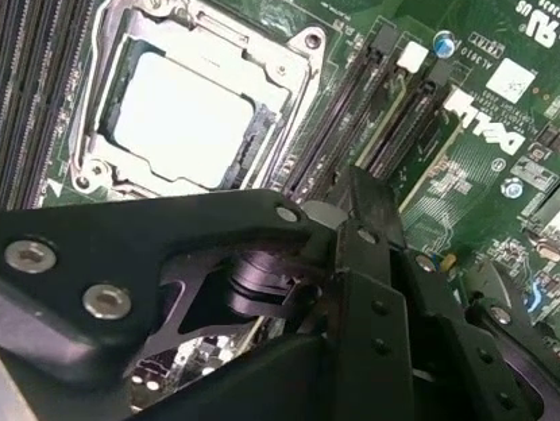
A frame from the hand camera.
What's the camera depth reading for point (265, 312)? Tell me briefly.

Around 0.114 m.

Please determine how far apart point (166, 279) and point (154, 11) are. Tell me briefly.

Estimated: 0.119 m.

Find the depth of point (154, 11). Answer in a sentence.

I'd estimate 0.182 m.

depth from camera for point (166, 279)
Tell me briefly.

Somewhere near 0.094 m.

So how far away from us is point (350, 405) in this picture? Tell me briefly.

0.070 m from the camera.

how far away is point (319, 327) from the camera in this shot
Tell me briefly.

Maybe 0.097 m.

